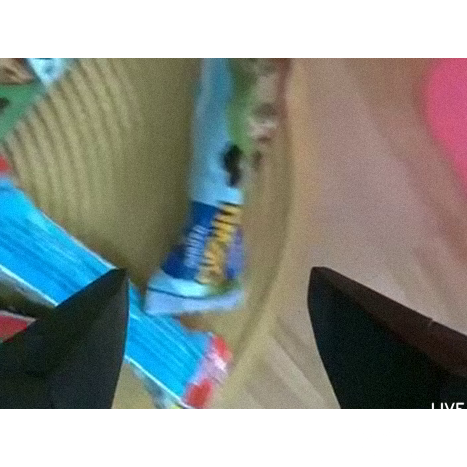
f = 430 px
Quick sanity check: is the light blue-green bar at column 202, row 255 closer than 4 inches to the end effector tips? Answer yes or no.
Yes.
